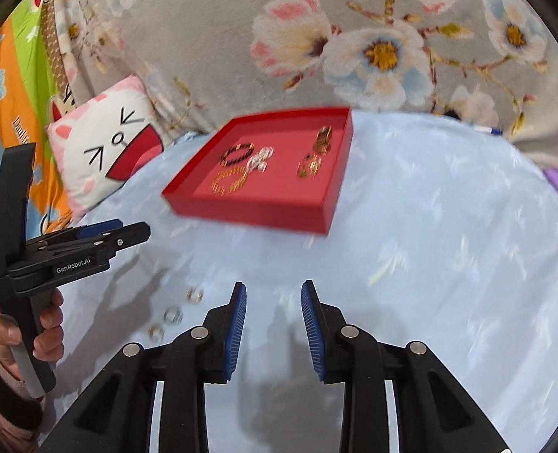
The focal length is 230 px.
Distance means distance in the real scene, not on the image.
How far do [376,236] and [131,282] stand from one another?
30.5 cm

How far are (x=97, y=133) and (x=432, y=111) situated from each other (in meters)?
0.813

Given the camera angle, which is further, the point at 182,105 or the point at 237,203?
the point at 182,105

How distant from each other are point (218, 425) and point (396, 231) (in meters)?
0.249

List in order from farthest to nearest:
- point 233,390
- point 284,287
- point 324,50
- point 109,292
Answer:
1. point 324,50
2. point 109,292
3. point 284,287
4. point 233,390

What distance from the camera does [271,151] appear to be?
0.387 meters

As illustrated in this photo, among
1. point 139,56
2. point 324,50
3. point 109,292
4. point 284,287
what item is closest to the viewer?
point 284,287

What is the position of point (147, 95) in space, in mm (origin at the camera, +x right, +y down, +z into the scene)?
(-408, -415, 547)

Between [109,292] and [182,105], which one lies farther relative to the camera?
[182,105]

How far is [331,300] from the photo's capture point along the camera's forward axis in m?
0.189

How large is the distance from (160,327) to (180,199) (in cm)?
17.3

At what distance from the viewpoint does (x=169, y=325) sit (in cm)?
19.8

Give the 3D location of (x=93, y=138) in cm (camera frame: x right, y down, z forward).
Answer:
(-49.0, -24.0, 42.6)

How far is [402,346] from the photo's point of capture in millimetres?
143

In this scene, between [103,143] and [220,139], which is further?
[103,143]

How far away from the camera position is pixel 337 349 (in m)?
0.067

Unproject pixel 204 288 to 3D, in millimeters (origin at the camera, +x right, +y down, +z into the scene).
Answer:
(-78, 65, 226)

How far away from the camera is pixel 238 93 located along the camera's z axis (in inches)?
18.90

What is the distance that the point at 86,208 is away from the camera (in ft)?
1.521

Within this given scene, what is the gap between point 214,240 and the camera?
0.910ft

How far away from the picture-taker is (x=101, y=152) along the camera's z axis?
0.445 meters

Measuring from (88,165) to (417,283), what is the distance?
0.707m

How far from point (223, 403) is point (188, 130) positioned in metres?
0.684
